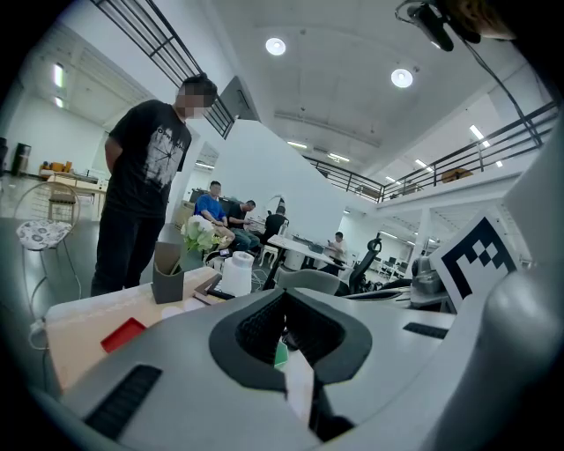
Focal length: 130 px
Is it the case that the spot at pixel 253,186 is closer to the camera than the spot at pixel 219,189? No
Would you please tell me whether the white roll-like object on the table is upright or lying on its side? The white roll-like object is standing upright.
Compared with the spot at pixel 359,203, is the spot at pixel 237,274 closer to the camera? Yes
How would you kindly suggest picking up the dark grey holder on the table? Grip its sides gently, keeping it upright.
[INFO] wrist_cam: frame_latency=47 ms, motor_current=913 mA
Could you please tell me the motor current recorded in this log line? The recorded motor current is 913 mA.
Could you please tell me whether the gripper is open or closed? It looks partly open.
